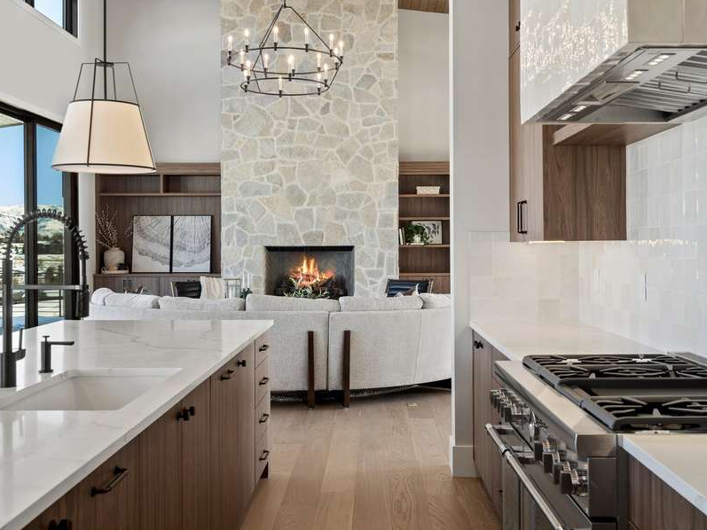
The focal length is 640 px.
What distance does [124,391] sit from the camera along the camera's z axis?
83.5 inches

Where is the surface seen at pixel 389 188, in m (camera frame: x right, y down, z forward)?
(0.48, -1.01, 8.37)

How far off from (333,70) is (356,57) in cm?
43

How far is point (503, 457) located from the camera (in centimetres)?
230

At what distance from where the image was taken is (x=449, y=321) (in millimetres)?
5377

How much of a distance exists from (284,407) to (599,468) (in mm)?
3903

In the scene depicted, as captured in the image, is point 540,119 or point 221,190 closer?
point 540,119

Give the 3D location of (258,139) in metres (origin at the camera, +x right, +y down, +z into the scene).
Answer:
(-1.24, -1.65, 8.37)

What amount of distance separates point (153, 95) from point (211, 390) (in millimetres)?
7379

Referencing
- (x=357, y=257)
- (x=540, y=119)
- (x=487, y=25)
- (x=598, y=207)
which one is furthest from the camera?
(x=357, y=257)

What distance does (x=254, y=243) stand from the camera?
8363 mm

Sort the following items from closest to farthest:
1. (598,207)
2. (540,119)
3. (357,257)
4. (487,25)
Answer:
1. (540,119)
2. (598,207)
3. (487,25)
4. (357,257)

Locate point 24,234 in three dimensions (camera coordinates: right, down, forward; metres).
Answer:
(-3.62, -0.34, 7.11)

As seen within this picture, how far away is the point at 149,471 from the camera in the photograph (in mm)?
1636

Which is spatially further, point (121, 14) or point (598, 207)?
point (121, 14)

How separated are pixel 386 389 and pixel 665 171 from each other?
3319mm

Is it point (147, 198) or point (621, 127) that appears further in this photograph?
point (147, 198)

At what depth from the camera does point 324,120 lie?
8.37 metres

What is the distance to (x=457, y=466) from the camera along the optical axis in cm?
355

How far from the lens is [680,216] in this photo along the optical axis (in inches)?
89.4

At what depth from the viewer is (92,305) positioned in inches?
207

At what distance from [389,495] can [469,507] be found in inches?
16.1

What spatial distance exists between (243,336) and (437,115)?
6733 mm
